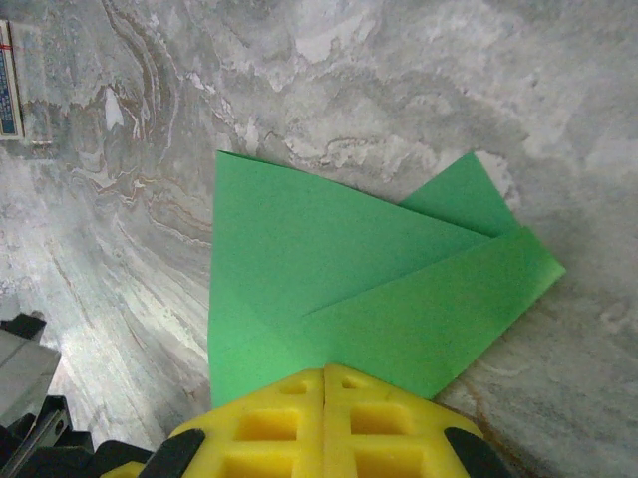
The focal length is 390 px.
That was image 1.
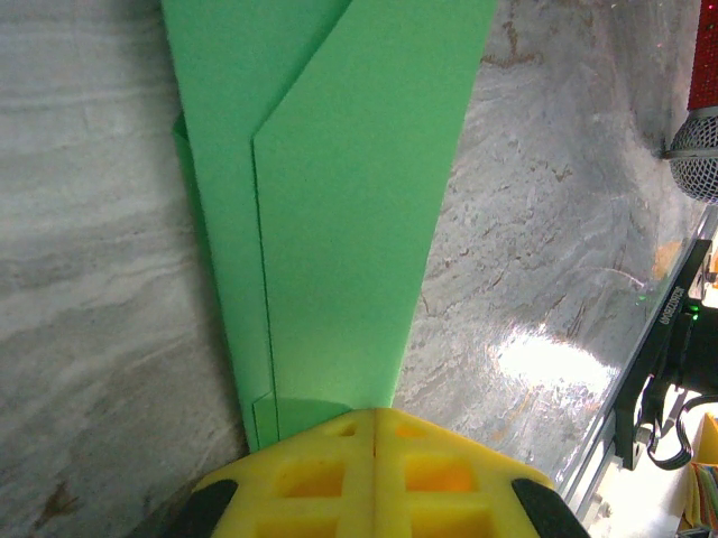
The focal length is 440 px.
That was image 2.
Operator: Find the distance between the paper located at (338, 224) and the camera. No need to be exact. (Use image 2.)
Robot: 0.07 m
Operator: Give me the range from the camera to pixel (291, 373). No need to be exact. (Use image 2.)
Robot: 0.07 m
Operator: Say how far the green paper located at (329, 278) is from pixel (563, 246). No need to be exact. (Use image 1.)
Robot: 0.05 m
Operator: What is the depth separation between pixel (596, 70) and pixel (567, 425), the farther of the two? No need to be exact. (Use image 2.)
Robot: 0.05 m
